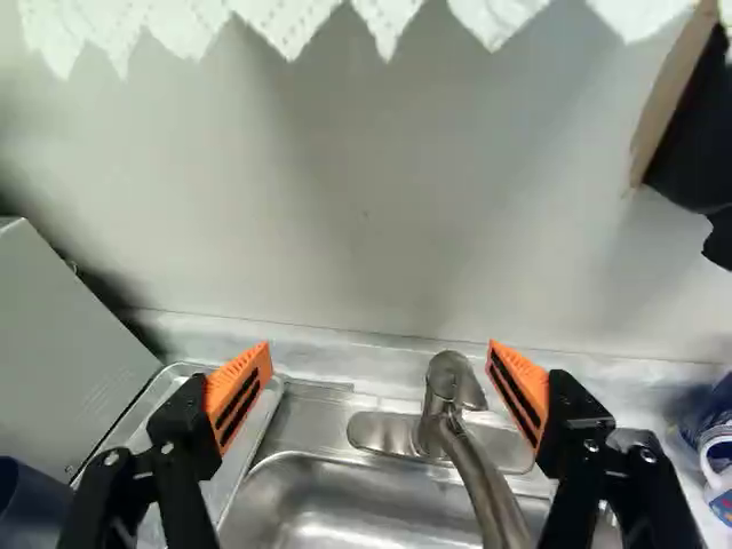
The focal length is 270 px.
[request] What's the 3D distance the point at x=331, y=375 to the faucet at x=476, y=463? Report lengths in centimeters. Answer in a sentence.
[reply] They're about 30.4 cm apart.
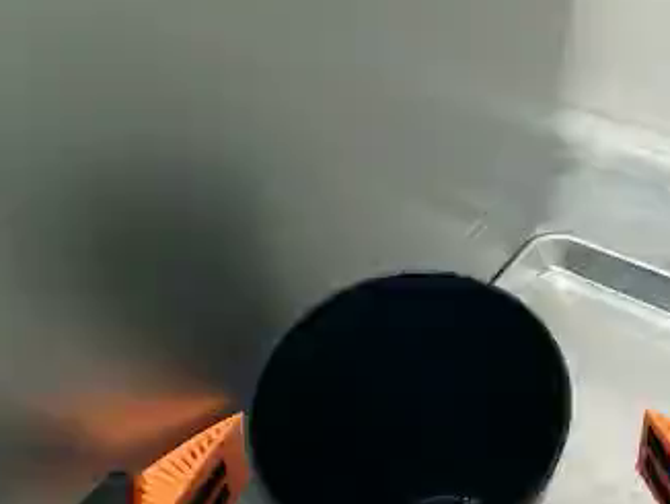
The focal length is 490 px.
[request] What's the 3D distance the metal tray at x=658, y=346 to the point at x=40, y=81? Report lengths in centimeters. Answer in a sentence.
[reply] They're about 34.6 cm apart.
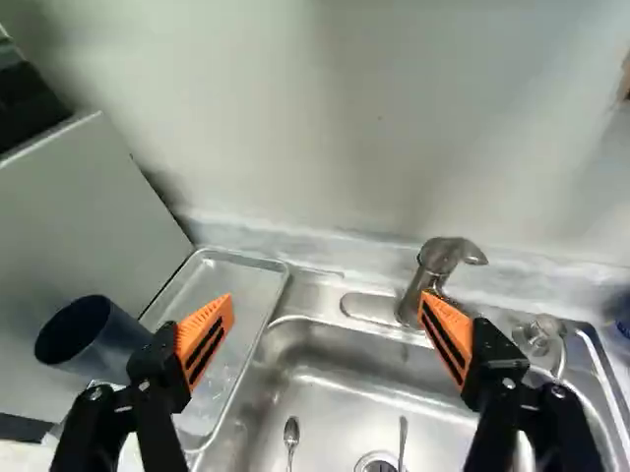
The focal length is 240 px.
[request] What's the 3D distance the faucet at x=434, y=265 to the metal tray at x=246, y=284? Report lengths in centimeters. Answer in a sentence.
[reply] They're about 36.3 cm apart.
